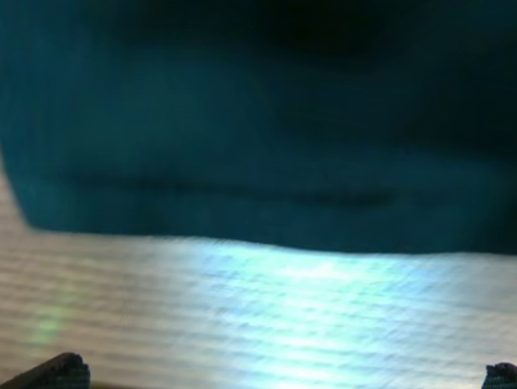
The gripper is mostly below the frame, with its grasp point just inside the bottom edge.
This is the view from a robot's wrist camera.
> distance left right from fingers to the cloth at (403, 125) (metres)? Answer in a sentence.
The sideways correction needed to align the end effector with the cloth at (403, 125) is 0.028 m right.
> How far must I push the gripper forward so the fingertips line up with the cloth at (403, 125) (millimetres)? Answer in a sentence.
Depth-wise, along the approach, the cloth at (403, 125) lies in front of the fingers by 28 mm.
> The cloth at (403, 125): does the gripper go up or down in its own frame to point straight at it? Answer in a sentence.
In the gripper's frame, the vertical direction toward the cloth at (403, 125) is up.
